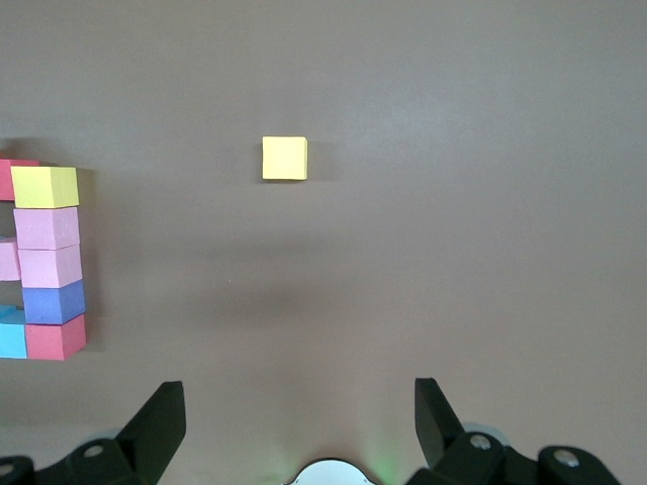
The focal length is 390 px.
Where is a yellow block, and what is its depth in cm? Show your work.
Position in the image: (41, 187)
Opposite edges: (44, 167), (44, 207)
Span in pixels = 207 - 167 = 40 px
True span ≈ 6.1 cm
Distance = focal length × true span / span in pixels = 390 × 6.1 / 40 = 59.5 cm
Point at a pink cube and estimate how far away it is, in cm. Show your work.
Position in the image: (41, 227)
Opposite edges: (46, 209), (47, 248)
Span in pixels = √((47 - 46)² + (248 - 209)²) = 39 px
True span ≈ 6.1 cm
Distance = focal length × true span / span in pixels = 390 × 6.1 / 39 = 61.0 cm
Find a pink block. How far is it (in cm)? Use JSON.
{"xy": [51, 343], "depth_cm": 62.5}
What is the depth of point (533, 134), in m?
0.605
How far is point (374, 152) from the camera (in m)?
0.618
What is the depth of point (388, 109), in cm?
60.6
